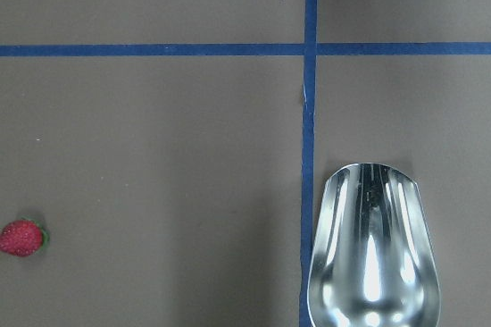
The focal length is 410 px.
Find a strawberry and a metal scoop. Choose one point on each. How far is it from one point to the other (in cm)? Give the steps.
Strawberry: at (22, 238), depth ≈ 34.5 cm
Metal scoop: at (373, 261), depth ≈ 31.7 cm
Offset in the image plane ≈ 28.8 cm
Depth offset = 34.5 - 31.7 = 2.8 cm
Total distance = sqrt(offset in the image plane^2 + depth offset^2) = sqrt(28.8^2 + 2.8^2) = 28.9 cm
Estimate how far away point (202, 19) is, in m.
0.351
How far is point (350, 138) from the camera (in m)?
0.341
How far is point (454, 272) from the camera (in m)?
0.336
